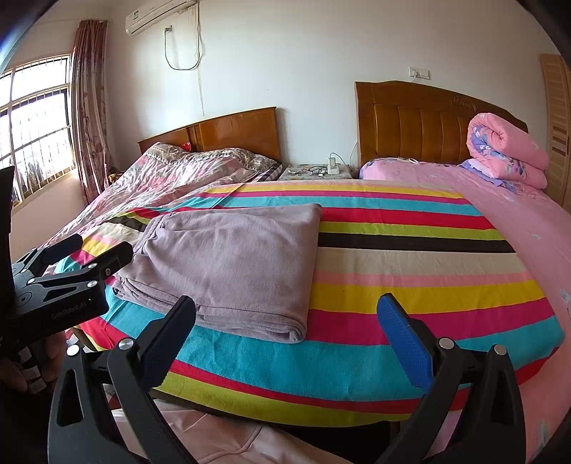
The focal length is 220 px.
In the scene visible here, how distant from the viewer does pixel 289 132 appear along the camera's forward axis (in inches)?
62.99

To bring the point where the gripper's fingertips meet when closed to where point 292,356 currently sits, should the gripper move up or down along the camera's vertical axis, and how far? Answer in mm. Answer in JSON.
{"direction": "down", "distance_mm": 86}

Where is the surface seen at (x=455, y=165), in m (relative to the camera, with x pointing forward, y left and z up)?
(1.195, -1.220, 0.516)

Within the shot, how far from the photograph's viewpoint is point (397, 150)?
132.9cm

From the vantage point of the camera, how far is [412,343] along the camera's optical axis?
71 millimetres

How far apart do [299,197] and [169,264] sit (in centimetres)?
36.2

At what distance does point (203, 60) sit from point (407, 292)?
210.5 cm

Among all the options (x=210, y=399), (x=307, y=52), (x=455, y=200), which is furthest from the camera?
(x=307, y=52)

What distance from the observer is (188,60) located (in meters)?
1.335

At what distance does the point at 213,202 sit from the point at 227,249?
339mm

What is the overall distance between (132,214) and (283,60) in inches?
60.45

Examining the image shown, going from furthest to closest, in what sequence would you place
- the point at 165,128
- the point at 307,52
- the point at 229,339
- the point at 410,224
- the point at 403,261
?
1. the point at 165,128
2. the point at 307,52
3. the point at 410,224
4. the point at 403,261
5. the point at 229,339

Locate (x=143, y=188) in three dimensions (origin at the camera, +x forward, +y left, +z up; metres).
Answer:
(1.424, 1.114, 0.369)

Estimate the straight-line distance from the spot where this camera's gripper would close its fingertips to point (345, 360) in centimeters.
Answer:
12.0

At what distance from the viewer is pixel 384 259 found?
311 millimetres

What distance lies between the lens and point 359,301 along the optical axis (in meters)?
0.252

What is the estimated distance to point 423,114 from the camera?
3.829ft

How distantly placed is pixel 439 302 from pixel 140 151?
8.638 ft

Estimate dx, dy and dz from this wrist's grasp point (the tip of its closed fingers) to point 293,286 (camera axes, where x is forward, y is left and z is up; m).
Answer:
(0.112, -0.006, -0.019)

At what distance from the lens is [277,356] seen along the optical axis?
0.667ft

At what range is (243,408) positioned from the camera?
0.154 m

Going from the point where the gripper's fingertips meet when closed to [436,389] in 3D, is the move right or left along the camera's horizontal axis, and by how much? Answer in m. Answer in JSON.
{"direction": "right", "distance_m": 0.044}

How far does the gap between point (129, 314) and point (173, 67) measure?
7.129ft

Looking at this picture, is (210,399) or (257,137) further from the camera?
(257,137)

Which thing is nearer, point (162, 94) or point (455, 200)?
point (455, 200)

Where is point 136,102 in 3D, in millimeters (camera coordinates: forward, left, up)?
(1589, 1577, 1402)

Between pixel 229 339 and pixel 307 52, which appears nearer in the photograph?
pixel 229 339
